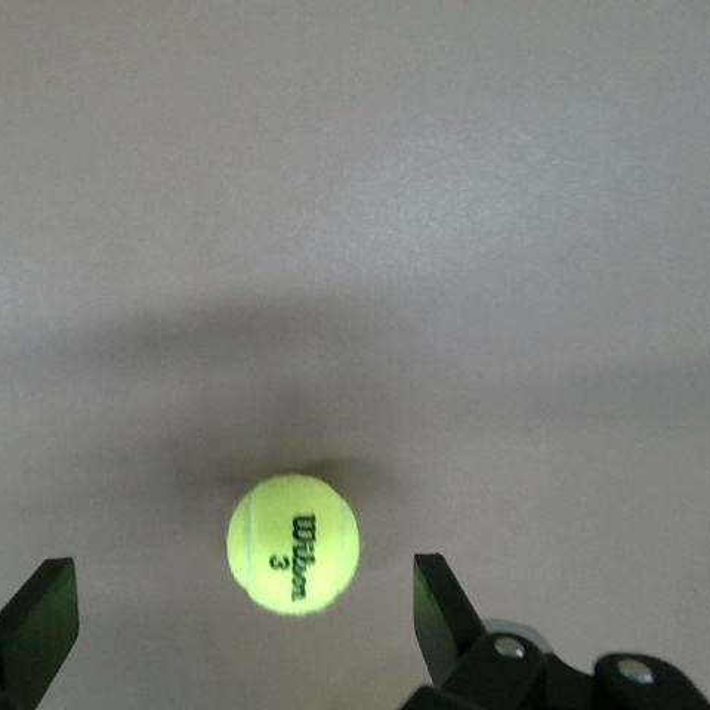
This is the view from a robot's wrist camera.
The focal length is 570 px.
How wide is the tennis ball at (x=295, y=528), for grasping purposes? 6.4 centimetres
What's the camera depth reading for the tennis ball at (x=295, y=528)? 27.0 centimetres
